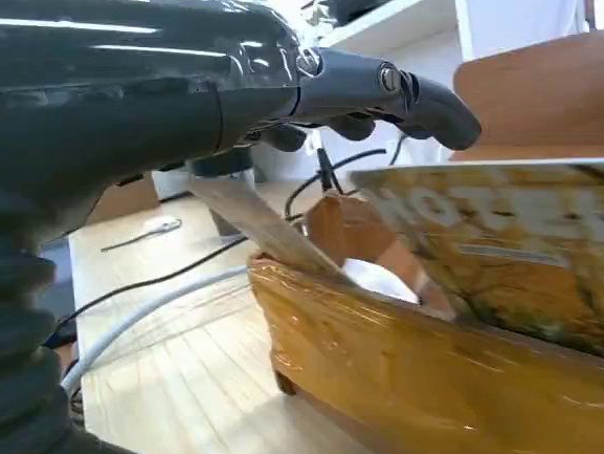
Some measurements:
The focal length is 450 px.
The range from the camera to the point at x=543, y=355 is 98 mm.
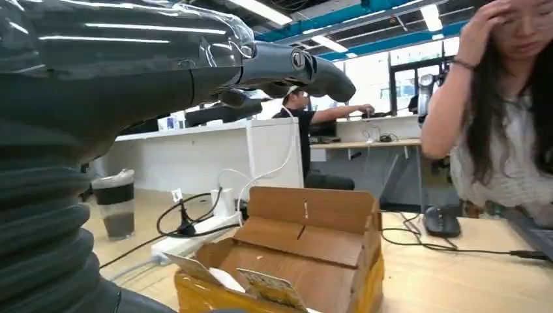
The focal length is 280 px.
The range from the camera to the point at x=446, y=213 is 552 mm.
